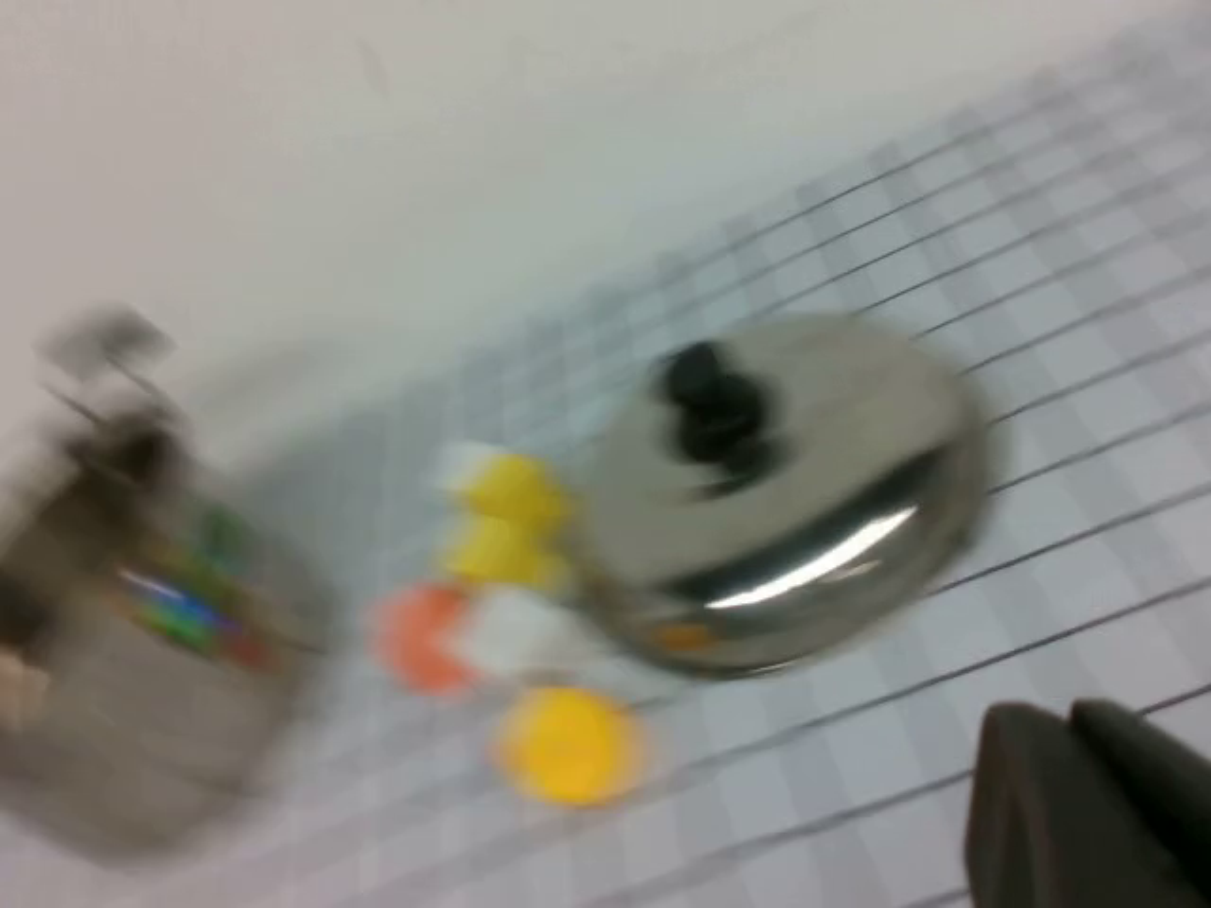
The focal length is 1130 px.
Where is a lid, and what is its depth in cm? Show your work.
Position in the image: (788, 481)
Endpoints: (581, 559), (981, 420)
Size in the image = sqrt((981 - 581)**2 + (559 - 420)**2) = 423 px
Actual size ~ 19.5 cm
Depth = focal length * actual size / size in the image = 1130 * 19.5 / 423 = 52.1 cm
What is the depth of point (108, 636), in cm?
51.5
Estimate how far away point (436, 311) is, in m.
0.802
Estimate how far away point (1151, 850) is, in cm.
8.5
